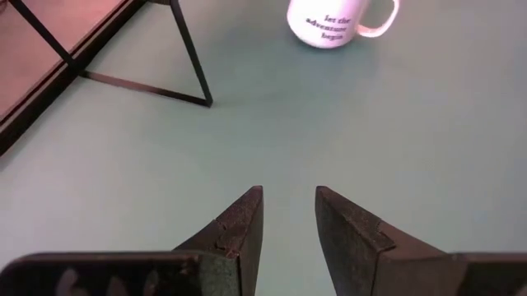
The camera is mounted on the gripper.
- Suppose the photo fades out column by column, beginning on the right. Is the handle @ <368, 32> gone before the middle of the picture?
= yes
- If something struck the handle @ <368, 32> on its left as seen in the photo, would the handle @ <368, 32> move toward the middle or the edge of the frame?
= the edge
